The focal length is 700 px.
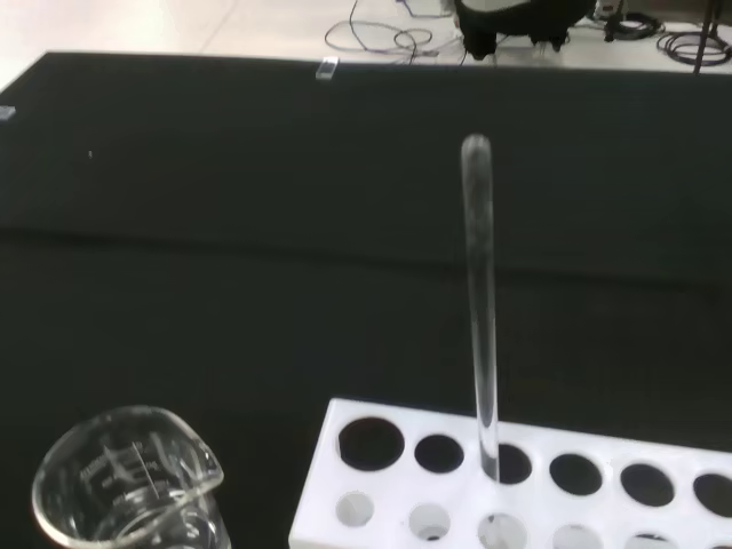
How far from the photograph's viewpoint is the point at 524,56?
238.2 cm

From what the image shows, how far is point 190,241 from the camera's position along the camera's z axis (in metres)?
0.561

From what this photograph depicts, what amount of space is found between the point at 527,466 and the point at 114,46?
2590mm

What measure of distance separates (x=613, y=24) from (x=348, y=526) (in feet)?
8.435

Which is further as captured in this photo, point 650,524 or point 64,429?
point 64,429

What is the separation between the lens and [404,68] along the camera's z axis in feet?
2.539

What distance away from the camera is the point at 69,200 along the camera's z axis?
0.611 metres

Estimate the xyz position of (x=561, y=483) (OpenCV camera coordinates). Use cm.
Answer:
(7.9, 8.6, 29.1)

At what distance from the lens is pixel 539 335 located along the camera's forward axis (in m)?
0.468

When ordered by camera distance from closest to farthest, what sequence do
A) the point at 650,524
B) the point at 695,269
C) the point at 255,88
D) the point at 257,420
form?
the point at 650,524, the point at 257,420, the point at 695,269, the point at 255,88

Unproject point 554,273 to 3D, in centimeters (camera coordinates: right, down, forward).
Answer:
(13.5, -0.1, 51.3)

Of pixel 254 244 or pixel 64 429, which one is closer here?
pixel 64 429

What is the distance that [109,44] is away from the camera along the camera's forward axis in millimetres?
2539

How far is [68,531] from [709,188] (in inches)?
20.81

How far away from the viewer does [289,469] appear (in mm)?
400

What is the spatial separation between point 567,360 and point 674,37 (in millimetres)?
2364

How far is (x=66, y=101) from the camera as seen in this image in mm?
748

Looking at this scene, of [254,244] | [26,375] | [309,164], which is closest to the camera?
[26,375]

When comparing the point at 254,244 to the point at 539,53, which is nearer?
the point at 254,244

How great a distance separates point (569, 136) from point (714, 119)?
0.456 feet

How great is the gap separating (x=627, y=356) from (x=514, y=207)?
17.0cm

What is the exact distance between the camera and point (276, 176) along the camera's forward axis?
0.625 metres

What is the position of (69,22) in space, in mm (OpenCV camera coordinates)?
(-1150, -974, 2705)
